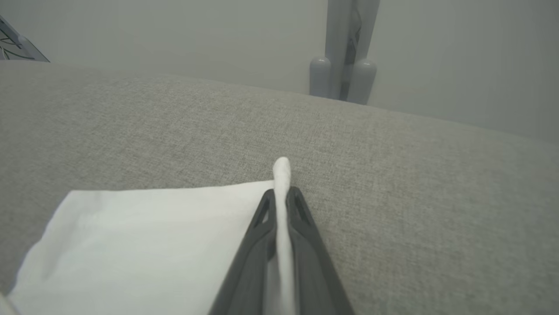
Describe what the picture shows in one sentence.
A dark gripper holds a raised fold of white cloth above a grey, textured surface, with a pale wall and a grey upright behind it.

What's the range from the camera to the grey metal post @ (341, 53)?
~36.4 cm

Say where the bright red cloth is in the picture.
The cloth is white, at the lower left.

If I'm looking through this camera, how far away is the surface at (398, 164)?
~11.0 cm

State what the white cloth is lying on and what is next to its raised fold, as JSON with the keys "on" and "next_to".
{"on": "grey textured surface", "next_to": "dark gripper fingers"}

i need the depth for the surface at (391, 62)
~34.7 cm

whats closer to the camera the surface at (460, 175) or the surface at (129, 60)
the surface at (460, 175)

